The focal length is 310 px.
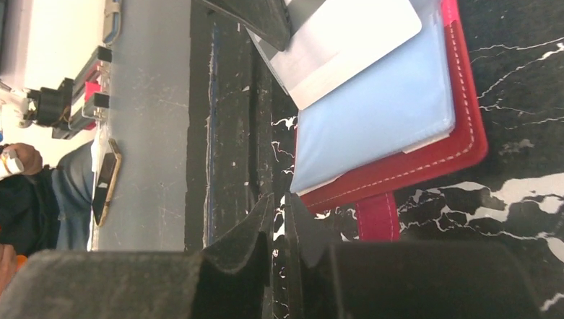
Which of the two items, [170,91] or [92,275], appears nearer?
[92,275]

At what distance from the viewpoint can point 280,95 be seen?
276 mm

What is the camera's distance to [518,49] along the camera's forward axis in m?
0.151

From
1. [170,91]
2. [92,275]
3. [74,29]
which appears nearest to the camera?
[92,275]

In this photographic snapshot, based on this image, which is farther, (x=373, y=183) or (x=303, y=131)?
(x=303, y=131)

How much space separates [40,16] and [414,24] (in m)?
2.470

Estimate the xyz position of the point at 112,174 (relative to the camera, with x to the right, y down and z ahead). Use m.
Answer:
(-0.321, 0.028, 0.589)

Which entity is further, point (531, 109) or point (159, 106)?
point (159, 106)

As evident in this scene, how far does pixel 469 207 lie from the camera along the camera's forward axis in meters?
0.160

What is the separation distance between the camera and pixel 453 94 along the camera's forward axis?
0.106 meters

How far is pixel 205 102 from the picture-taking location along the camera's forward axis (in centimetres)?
36.8

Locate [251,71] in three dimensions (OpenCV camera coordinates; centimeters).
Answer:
(-3.1, -8.9, 31.6)

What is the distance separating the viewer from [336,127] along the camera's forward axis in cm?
14.6

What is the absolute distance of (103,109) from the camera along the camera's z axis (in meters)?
0.695

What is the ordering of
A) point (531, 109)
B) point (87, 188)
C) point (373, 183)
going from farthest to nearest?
1. point (87, 188)
2. point (531, 109)
3. point (373, 183)

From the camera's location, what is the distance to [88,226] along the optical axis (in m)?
0.940

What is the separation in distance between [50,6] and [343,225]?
2445 millimetres

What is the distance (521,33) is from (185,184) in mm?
343

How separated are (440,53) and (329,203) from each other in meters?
0.072

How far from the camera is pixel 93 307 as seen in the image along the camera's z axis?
0.126 feet

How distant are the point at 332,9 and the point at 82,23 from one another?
233.6 cm

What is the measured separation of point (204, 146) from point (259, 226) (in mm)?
265

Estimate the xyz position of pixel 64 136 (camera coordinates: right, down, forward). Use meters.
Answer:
(-0.661, -0.069, 0.945)
